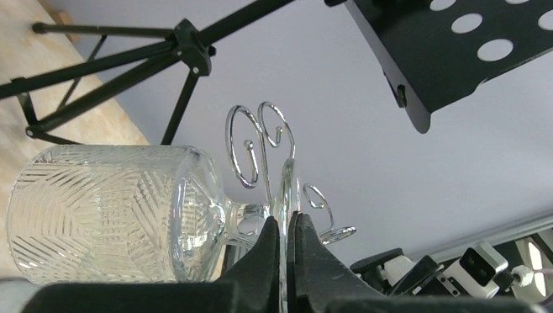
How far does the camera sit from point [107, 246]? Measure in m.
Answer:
0.119 m.
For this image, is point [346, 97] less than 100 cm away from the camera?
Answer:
yes
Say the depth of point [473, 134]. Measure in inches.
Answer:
That's 30.8 in.
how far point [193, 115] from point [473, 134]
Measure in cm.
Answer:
About 61.1 cm apart.
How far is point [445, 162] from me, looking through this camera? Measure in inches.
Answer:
I'd estimate 32.4 in.
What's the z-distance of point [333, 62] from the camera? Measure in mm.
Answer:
Close to 717 mm.
